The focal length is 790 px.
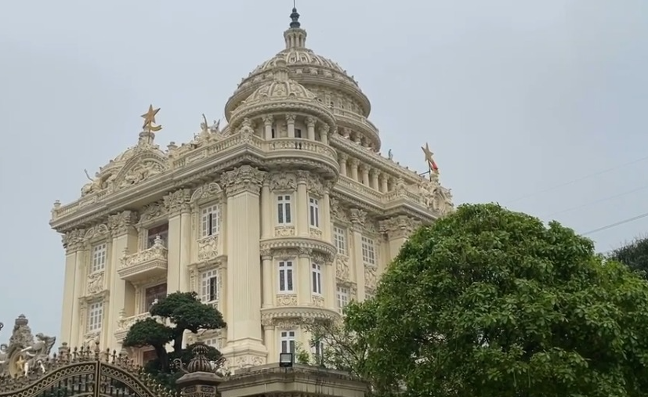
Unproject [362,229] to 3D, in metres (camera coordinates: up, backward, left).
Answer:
(-1.28, -33.12, -1.60)

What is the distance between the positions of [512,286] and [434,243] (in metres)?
1.98

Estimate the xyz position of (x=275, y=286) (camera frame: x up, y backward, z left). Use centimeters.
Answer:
(-303, -2739, 168)

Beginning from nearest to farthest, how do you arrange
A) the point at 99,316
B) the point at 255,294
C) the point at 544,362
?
the point at 544,362 → the point at 255,294 → the point at 99,316

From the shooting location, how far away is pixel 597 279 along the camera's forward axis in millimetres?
15065

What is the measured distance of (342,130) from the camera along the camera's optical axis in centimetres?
3982

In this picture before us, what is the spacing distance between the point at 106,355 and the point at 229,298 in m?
15.8

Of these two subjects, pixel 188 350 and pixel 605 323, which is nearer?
pixel 605 323

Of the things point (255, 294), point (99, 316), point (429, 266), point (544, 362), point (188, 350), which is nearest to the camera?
point (544, 362)

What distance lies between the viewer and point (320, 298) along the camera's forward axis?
1090 inches

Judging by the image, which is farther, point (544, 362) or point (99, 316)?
point (99, 316)

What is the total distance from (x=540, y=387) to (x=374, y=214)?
2087cm

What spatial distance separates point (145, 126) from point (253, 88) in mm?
6386

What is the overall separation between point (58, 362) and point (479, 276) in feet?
25.4

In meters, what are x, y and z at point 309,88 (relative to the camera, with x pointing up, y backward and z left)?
(5.61, -40.51, 0.72)

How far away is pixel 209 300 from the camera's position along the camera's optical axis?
92.5 ft

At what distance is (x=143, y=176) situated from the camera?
32.3m

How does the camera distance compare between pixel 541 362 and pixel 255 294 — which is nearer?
pixel 541 362

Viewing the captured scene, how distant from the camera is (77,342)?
105 ft

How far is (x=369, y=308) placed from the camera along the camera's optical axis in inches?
642

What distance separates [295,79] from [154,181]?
12.1m

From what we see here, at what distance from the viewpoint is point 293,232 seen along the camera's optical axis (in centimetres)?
2791

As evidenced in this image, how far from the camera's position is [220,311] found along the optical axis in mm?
27445
